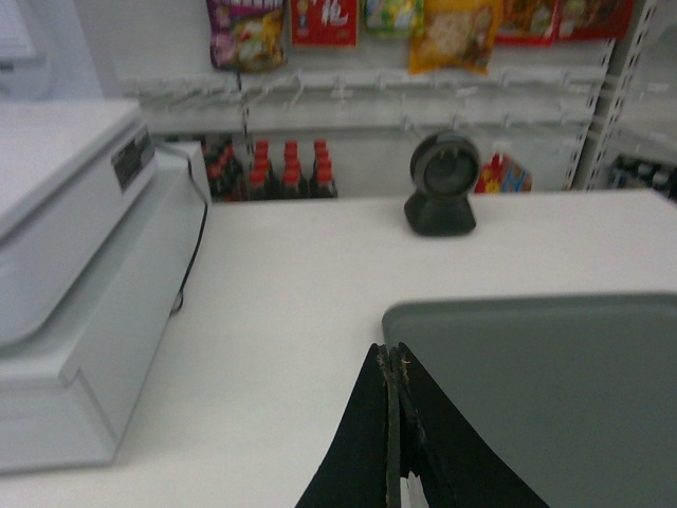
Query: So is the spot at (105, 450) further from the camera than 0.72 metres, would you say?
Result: nope
